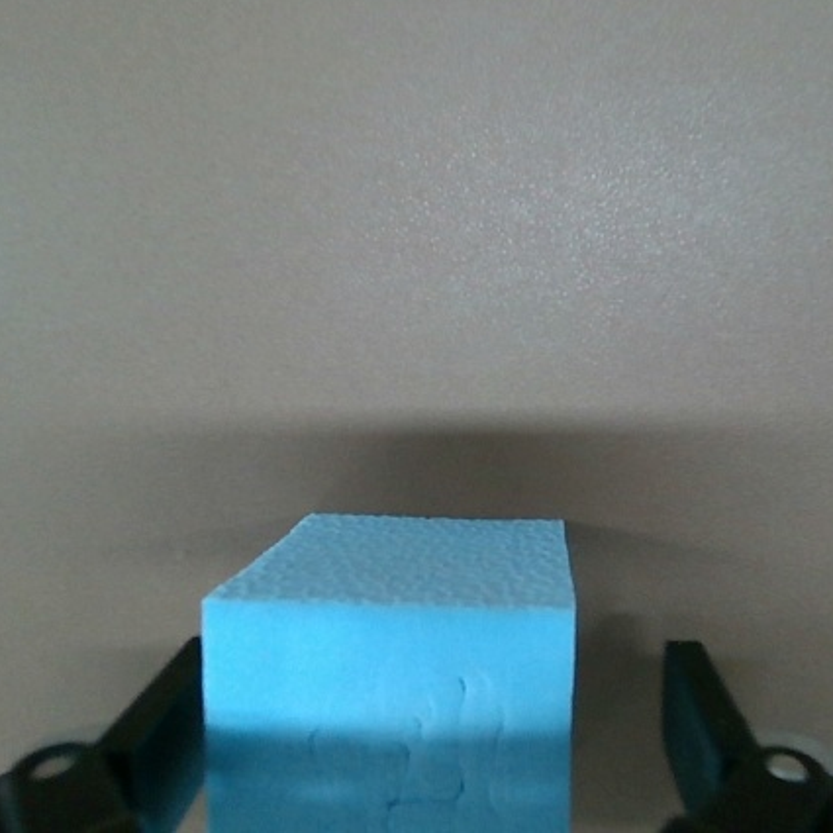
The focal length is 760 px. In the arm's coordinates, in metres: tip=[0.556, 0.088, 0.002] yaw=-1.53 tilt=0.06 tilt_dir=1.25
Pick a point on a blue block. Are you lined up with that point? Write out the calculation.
Blue block: at (392, 647)
Going straight down, the gripper lands at: (448, 658)
Offset right in the image ≈ -0.002 m
Offset up in the image ≈ 0.025 m
Image right, in the arm's axes = (cos(yaw), sin(yaw)) = (cos(-1.53), sin(-1.53)) = (0.041, -0.999)
Image up, in the arm's axes = (-sin(yaw), cos(yaw)) = (0.999, 0.041)
Move = offset right × image right + offset up × image up = -0.002 × (0.041, -0.999) + 0.025 × (0.999, 0.041) = (0.025, 0.003) m
Target = tip + move = (0.556, 0.088) + (0.025, 0.003) = (0.581, 0.091) m
Length of the move = √(0.025² + 0.003²) = 0.025 m
Lined up (within 0.02 m)? 0.025 ≥ 0.02, so no
